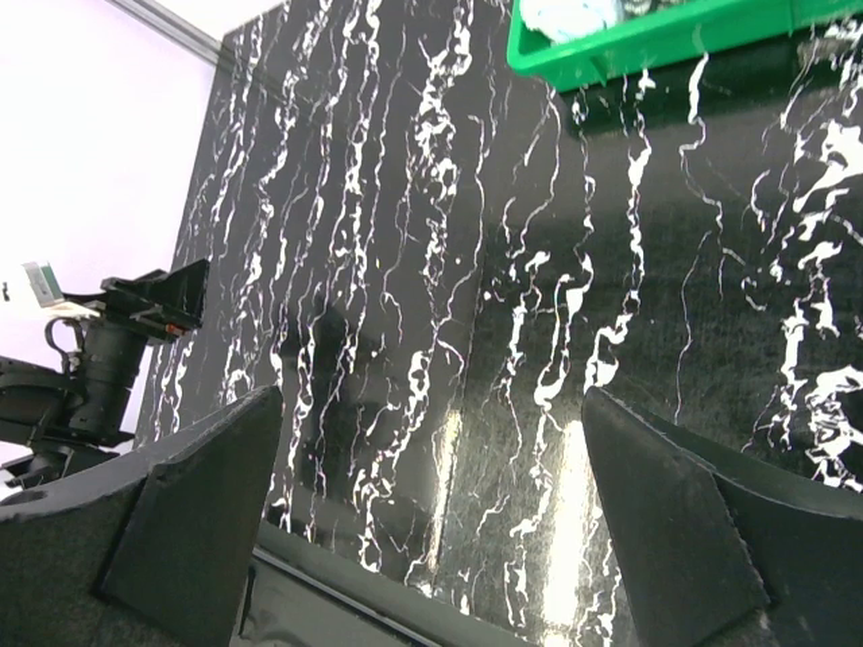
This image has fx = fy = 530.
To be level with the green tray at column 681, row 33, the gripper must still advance 29.9 cm.
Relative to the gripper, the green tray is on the right.
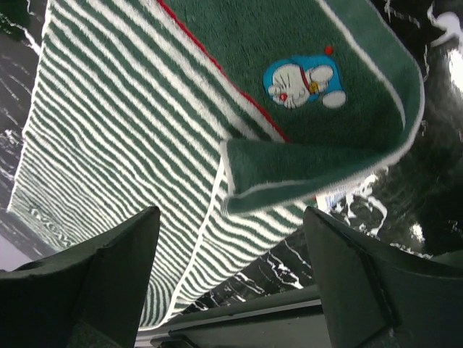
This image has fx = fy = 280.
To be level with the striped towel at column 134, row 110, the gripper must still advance 12.8 cm.
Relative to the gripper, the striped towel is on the left.
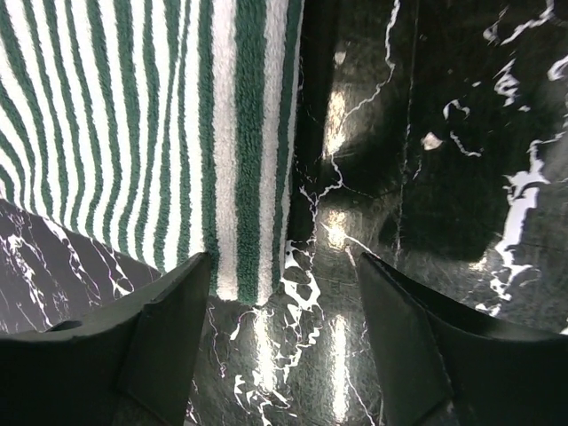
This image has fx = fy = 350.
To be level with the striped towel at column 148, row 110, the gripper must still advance 6.4 cm.
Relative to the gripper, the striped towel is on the left.
